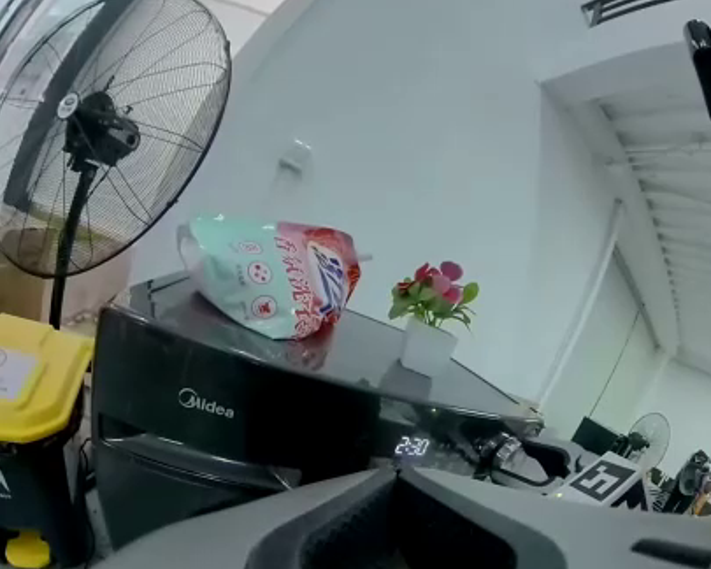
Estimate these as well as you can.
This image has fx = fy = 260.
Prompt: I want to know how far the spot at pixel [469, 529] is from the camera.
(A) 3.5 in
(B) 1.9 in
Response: B

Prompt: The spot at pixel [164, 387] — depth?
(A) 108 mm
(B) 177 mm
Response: B

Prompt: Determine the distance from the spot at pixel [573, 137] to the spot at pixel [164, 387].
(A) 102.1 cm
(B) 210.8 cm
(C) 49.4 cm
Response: B

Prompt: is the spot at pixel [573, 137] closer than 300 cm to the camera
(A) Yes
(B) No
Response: A

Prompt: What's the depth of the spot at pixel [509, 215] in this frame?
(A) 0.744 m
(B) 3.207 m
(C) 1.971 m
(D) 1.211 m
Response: D

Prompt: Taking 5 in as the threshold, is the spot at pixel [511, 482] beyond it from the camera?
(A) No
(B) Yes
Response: B

